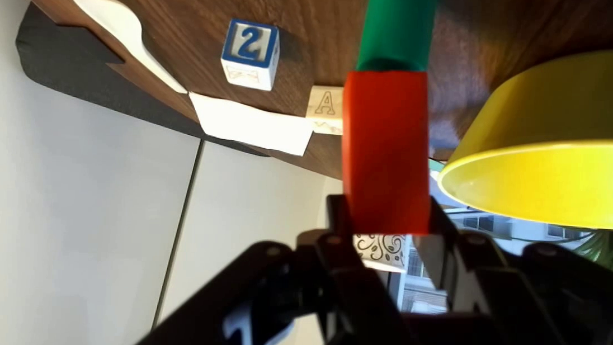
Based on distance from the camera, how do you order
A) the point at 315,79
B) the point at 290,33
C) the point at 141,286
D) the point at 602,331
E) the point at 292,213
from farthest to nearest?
1. the point at 292,213
2. the point at 141,286
3. the point at 315,79
4. the point at 290,33
5. the point at 602,331

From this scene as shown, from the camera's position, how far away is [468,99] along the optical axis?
0.980 feet

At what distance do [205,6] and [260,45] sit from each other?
4.1 centimetres

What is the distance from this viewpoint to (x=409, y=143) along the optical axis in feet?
0.497

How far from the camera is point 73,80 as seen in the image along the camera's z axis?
132.0cm

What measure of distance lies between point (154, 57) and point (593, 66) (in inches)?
11.64

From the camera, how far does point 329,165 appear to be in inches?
21.12

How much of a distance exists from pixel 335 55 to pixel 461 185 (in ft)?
0.425

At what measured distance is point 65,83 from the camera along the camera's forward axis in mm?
1347

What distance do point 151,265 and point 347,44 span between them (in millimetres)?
1566

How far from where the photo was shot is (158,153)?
5.365ft

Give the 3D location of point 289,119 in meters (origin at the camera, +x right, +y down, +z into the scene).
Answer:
(-0.017, -0.052, 0.400)

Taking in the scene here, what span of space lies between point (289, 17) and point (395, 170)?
0.137 meters

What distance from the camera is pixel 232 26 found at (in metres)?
0.254

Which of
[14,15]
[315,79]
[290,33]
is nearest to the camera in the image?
[290,33]

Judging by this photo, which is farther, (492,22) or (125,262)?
(125,262)

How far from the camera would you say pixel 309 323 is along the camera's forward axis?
1804 millimetres

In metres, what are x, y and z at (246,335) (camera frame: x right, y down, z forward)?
(-0.015, 0.040, 0.100)

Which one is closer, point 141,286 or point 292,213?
point 141,286

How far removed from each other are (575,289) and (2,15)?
171.4cm

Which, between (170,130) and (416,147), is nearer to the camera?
(416,147)

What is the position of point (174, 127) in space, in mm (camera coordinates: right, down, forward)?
(-496, -167, 1539)

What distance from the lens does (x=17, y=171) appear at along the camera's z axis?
53.95 inches
